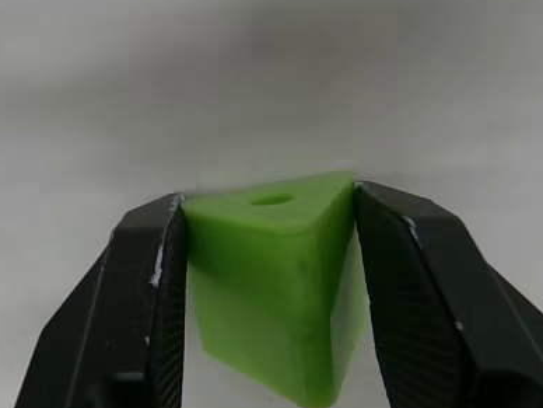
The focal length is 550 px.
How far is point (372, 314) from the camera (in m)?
0.089
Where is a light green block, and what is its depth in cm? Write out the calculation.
Location: (276, 279)
Opposite edges: (264, 187), (291, 400)
Size in pixels = sqrt((291 - 264)^2 + (400 - 187)^2) = 215 px
Real size: about 3.5 cm
Depth = focal length * real size / size in pixels = 550 * 3.5 / 215 = 9.0 cm
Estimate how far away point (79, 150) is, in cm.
9.7
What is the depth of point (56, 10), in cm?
9.3
